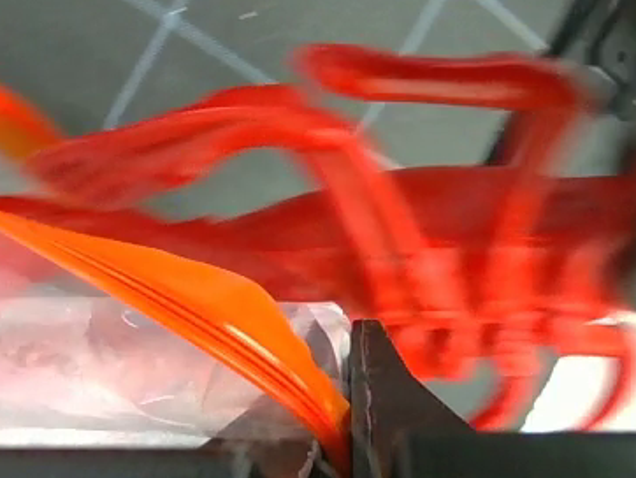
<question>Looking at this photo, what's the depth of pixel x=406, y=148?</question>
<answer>37.3 centimeters</answer>
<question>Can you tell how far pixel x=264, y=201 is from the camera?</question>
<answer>35.3 centimeters</answer>
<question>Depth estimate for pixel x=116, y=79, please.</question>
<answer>32.1 centimeters</answer>
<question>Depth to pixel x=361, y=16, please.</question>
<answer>35.1 centimeters</answer>
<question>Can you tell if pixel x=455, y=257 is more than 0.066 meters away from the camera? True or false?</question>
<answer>true</answer>
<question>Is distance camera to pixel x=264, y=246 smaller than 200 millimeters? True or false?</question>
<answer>true</answer>
